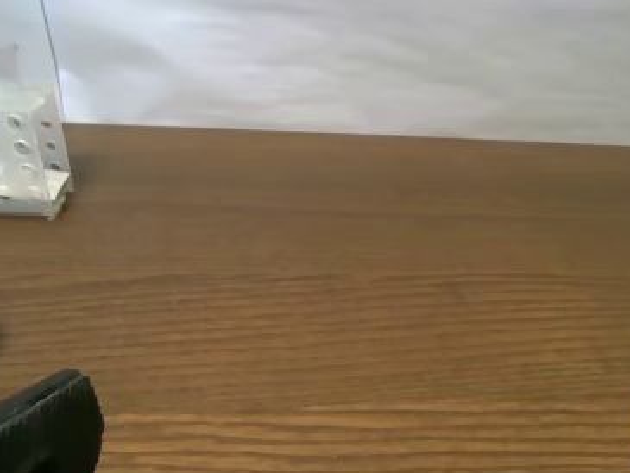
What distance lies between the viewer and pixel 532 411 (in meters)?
0.316

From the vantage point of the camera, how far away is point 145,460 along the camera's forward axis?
0.286 metres

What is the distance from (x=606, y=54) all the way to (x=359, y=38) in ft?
0.907

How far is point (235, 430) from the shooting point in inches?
11.86

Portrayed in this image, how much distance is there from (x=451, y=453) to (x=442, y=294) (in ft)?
0.442

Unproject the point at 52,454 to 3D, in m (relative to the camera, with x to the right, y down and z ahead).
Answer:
(-0.040, 0.033, 0.090)

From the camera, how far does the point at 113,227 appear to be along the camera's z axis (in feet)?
1.506

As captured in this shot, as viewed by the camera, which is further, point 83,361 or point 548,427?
point 83,361

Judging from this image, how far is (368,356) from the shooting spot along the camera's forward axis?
1.148 feet

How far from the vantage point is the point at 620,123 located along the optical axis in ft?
2.111

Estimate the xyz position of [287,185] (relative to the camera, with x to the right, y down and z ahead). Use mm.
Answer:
(-24, -47, 527)

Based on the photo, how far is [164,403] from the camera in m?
0.316

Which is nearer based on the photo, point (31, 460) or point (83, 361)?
point (31, 460)

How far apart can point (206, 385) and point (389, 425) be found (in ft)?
0.345

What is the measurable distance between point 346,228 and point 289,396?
0.601 ft

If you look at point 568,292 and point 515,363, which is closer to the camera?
point 515,363

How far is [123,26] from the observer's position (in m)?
0.564
